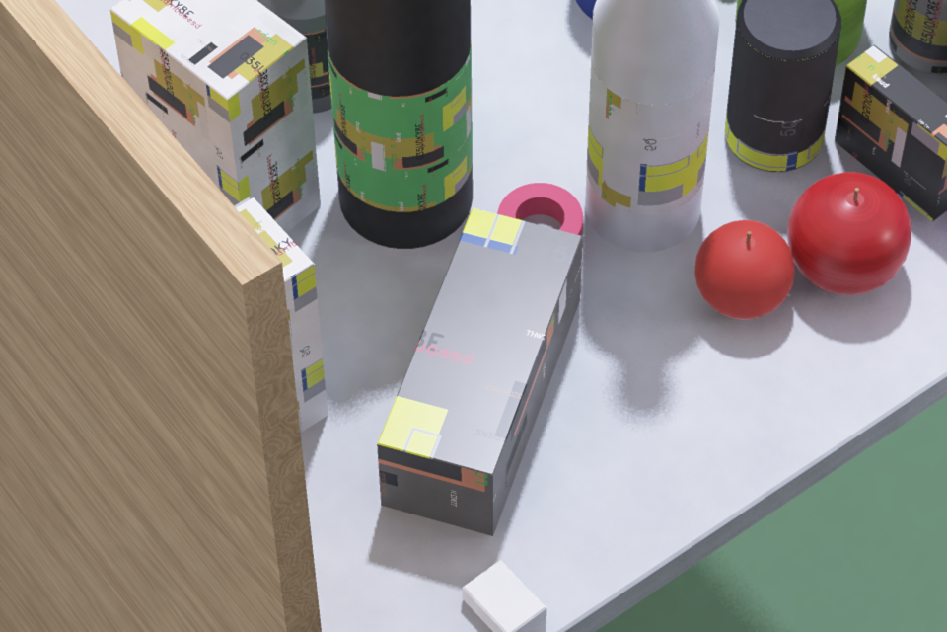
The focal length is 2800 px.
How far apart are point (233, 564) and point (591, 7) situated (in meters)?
0.627

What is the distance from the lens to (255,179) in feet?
5.732

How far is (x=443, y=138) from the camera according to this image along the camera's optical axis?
173.1 centimetres

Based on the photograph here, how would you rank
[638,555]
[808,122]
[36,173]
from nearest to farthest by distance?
[36,173] < [638,555] < [808,122]

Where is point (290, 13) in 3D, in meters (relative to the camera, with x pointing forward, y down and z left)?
(1.796, -0.194, 0.117)

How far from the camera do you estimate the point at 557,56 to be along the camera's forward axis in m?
1.903

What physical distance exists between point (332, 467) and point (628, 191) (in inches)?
10.03

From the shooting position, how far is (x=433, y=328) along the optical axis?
5.541ft

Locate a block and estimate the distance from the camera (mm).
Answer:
(503, 600), 1645 mm

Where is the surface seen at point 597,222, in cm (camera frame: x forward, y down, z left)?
(180.9, -6.0, -8.0)

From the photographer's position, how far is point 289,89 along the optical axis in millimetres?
1714

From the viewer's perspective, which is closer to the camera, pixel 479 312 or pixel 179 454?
pixel 179 454

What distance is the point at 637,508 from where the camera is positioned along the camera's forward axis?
1699mm

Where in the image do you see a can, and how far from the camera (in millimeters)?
(781, 81), 1764 millimeters

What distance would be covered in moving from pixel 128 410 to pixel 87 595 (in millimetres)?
396

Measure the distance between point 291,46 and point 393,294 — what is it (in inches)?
7.46

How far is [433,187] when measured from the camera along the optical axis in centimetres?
176.4

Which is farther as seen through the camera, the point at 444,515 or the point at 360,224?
the point at 360,224

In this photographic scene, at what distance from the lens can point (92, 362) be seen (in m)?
1.458
